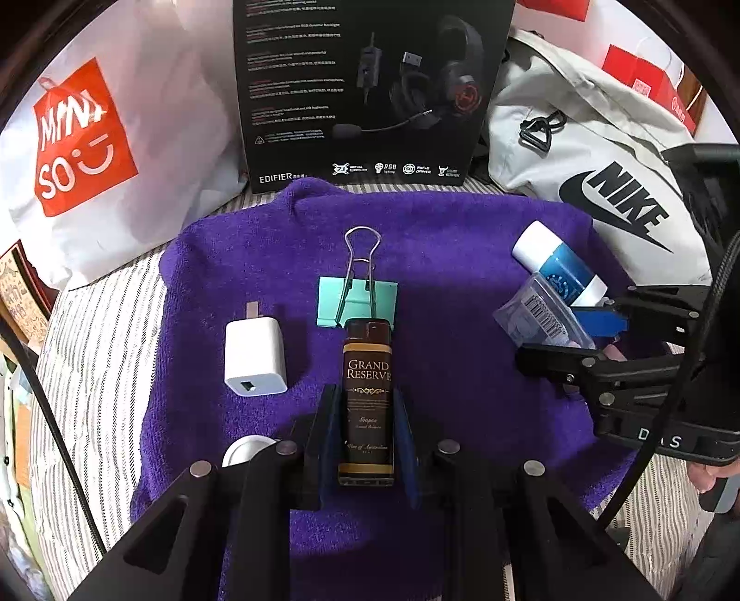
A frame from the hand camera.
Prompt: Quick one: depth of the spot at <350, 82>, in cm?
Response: 15.5 centimeters.

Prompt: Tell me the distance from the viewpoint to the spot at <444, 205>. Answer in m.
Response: Approximately 0.182 meters.

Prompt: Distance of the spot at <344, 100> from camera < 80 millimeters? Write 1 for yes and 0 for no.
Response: 0

